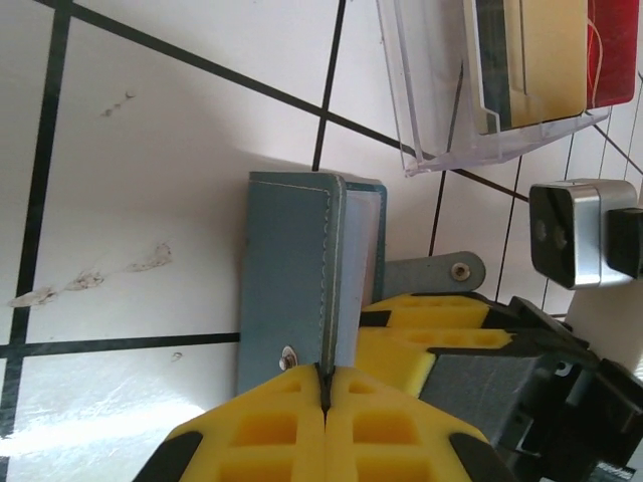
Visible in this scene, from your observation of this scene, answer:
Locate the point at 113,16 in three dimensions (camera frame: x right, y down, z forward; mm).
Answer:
(-63, -69, 119)

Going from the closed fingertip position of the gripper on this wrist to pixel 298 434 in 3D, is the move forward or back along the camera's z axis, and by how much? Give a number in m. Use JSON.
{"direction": "back", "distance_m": 0.031}

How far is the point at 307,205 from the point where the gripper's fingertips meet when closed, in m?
0.05

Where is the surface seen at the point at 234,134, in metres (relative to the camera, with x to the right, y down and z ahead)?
(-0.032, -0.041, 0.150)

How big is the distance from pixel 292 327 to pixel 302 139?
8.9cm

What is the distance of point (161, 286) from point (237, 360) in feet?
0.15

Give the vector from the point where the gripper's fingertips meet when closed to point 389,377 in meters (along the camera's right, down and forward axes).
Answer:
(0.025, 0.017, 0.058)

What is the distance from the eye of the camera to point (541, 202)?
0.17m

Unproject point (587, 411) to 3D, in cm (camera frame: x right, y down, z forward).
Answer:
(9.6, 6.0, 14.1)

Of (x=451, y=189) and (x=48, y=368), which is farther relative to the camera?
(x=451, y=189)

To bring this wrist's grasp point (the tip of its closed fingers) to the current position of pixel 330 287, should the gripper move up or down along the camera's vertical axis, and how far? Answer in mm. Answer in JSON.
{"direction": "up", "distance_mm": 25}

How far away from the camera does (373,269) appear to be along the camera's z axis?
0.20 metres

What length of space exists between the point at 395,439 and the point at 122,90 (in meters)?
0.12

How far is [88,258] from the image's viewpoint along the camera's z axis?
0.12 metres

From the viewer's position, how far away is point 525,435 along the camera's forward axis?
149 mm

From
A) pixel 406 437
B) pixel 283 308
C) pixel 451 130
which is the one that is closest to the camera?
pixel 406 437

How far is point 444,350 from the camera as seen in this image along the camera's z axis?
143 mm

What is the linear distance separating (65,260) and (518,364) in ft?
0.50

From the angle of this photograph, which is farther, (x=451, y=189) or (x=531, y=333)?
(x=451, y=189)

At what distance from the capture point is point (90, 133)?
12.0 cm

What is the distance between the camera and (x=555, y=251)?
0.16 meters

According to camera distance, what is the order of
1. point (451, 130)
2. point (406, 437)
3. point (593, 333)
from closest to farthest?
point (406, 437)
point (593, 333)
point (451, 130)

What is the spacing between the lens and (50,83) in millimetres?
112

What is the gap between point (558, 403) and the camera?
0.15 m

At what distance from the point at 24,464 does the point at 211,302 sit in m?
0.07

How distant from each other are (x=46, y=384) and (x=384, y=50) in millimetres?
196

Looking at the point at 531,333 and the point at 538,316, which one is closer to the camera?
the point at 531,333
